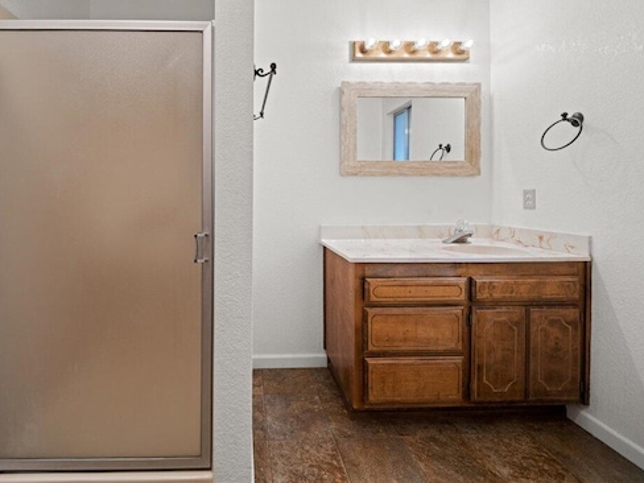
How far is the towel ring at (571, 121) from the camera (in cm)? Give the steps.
Opposite edges: (543, 150), (583, 114)
True size ≈ 26.5 cm
Size in pixels = sqrt((583 - 543)^2 + (150 - 114)^2) = 54 px
Focal length ≈ 460 px
Depth = focal length * true size / size in pixels = 460 * 26.5 / 54 = 225.7 cm
